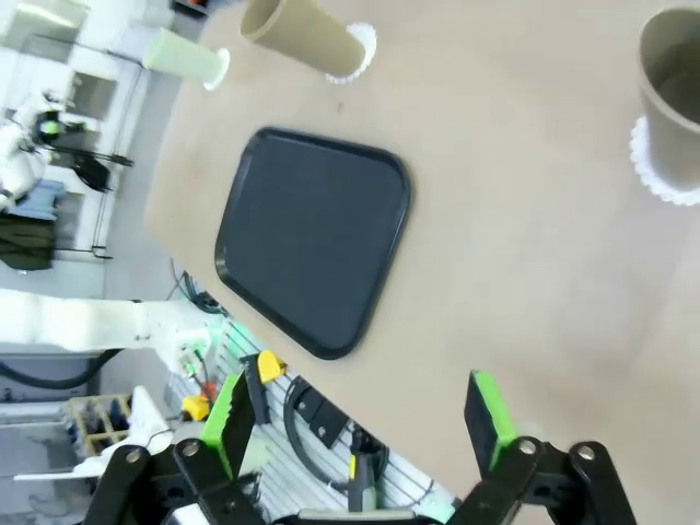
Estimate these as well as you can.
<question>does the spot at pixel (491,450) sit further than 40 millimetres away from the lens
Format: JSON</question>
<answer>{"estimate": true}</answer>
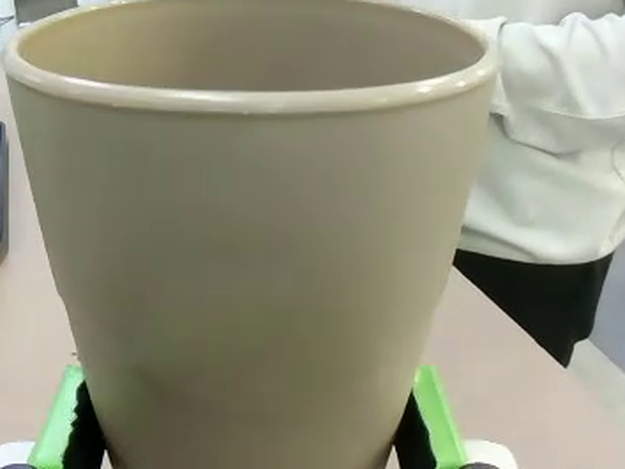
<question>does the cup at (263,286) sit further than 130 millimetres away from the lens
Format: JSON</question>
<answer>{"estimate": false}</answer>
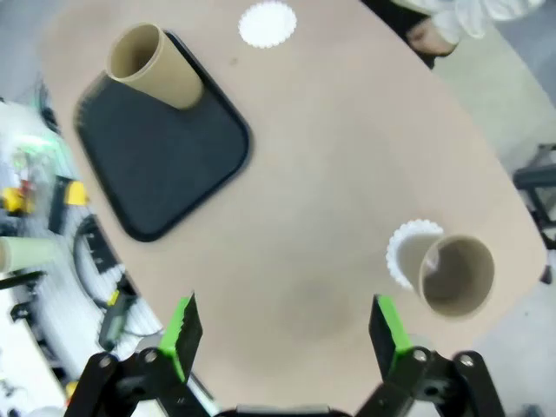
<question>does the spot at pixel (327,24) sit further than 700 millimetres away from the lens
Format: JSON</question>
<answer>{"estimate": false}</answer>
